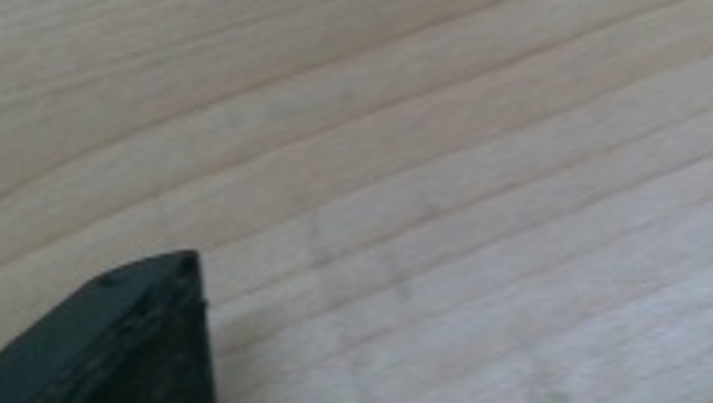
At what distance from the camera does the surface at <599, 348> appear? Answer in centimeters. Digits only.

10.1

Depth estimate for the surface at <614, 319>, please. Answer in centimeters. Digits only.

10.2

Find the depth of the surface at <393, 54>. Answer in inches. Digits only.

5.0

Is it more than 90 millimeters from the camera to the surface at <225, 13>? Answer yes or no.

yes

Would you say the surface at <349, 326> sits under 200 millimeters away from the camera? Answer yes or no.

yes

